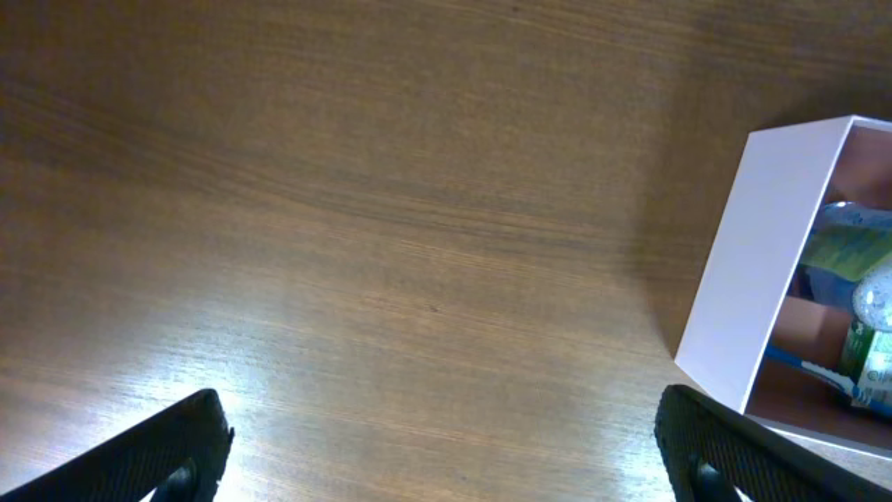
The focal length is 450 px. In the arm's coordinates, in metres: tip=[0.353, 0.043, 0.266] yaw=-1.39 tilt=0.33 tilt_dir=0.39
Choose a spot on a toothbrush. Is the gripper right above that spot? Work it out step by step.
Toothbrush: at (850, 392)
Where the gripper would land: (470, 250)
Gap right in the picture ≈ 0.295 m
Gap up in the picture ≈ -0.101 m
Picture right, in the arm's axes = (cos(yaw), sin(yaw)) = (cos(-1.39), sin(-1.39)) = (0.180, -0.984)
Picture up, in the arm's axes = (-sin(yaw), cos(yaw)) = (0.984, 0.180)
Move = gap right * picture right + gap up * picture up = 0.295 * (0.180, -0.984) + (-0.101) * (0.984, 0.180) = (-0.046, -0.308) m
Target = tip + move = (0.353, 0.043) + (-0.046, -0.308) = (0.307, -0.265) m
Distance to move = sqrt((-0.046)^2 + (-0.308)^2) = 0.311 m
Lined up (within 0.02 m)? 0.311 >= 0.02, so no
